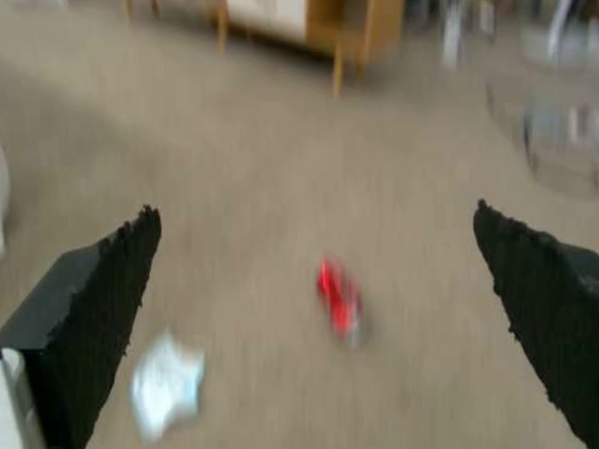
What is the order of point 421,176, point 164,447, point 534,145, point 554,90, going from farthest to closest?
point 554,90 > point 534,145 > point 421,176 > point 164,447

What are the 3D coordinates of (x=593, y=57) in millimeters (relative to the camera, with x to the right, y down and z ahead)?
(1768, -756, 2353)

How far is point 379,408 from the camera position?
0.620 meters

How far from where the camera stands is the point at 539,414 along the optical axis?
25.16 inches

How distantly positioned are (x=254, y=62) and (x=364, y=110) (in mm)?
637

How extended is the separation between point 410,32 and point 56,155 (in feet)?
7.368

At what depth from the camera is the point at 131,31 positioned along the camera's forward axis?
6.873 ft

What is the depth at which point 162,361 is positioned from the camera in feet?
2.045

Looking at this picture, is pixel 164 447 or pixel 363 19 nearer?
pixel 164 447

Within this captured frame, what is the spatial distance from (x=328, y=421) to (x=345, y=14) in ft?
4.950

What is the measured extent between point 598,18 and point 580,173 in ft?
6.364

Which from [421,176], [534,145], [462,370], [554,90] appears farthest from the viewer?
[554,90]

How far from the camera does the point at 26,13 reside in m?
2.210

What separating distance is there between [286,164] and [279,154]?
5.9cm

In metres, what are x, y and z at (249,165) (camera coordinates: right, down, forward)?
(-0.148, -0.133, 1.143)

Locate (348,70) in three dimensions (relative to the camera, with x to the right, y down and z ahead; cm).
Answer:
(24.1, -56.7, 188.3)

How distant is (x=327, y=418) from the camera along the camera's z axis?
600mm

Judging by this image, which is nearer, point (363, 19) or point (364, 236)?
point (364, 236)

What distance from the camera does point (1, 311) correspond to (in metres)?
0.683

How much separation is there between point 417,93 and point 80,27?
180.2 centimetres

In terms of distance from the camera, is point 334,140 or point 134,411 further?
point 334,140

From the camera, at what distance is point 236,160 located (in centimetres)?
115.2

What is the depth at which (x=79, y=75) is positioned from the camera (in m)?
1.563
